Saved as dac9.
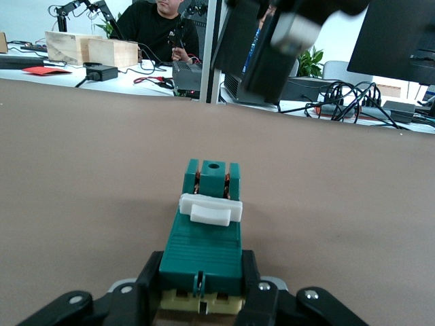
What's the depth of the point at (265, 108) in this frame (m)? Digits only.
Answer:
0.651
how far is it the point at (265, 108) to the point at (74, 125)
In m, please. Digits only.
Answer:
0.432
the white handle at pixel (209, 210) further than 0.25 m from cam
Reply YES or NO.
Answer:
NO
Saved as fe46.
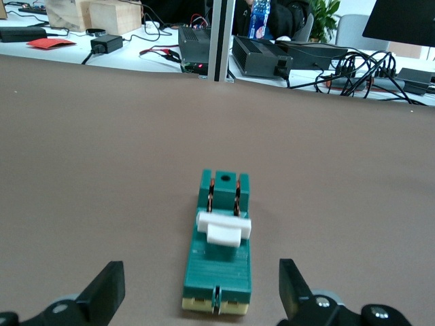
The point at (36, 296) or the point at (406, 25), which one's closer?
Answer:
point at (36, 296)
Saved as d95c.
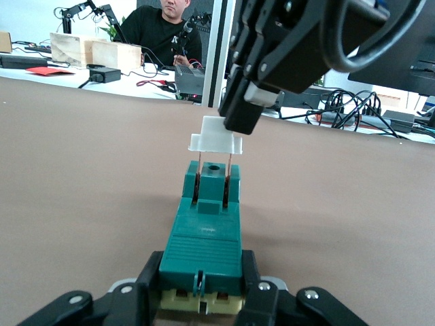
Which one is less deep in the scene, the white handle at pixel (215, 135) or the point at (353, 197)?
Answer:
white handle at pixel (215, 135)
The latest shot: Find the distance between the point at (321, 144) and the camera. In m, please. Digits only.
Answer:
0.472
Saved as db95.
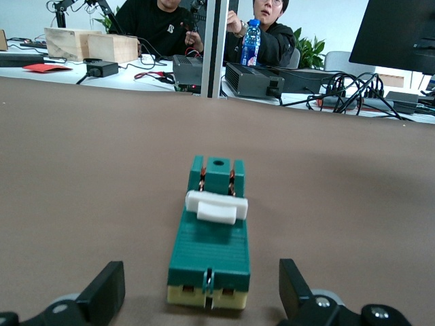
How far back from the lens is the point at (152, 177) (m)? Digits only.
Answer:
0.262
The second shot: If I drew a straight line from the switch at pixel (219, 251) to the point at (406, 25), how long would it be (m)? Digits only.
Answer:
0.898
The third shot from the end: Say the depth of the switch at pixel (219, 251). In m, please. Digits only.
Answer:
0.176
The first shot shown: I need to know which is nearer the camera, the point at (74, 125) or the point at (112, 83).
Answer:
point at (74, 125)
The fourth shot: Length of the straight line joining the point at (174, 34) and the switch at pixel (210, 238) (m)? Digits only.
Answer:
1.804
